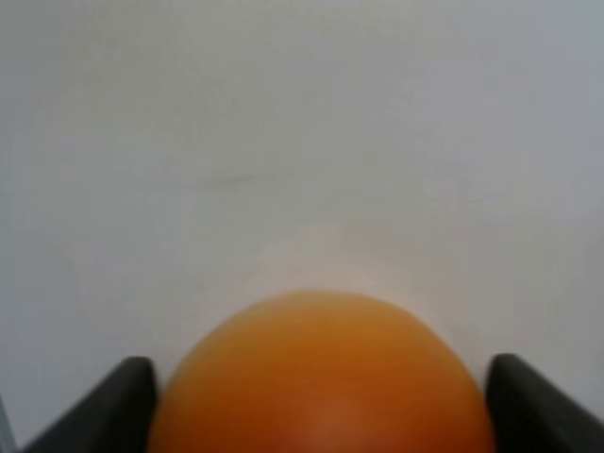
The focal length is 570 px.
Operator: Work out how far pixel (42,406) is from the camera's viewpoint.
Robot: 134 millimeters
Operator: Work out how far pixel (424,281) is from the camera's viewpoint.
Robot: 128 millimeters
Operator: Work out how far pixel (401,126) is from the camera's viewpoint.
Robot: 121 millimeters
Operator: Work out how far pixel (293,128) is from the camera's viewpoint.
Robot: 121 millimeters
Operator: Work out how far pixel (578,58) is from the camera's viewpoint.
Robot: 118 millimeters
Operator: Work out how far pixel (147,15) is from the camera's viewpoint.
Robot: 117 millimeters
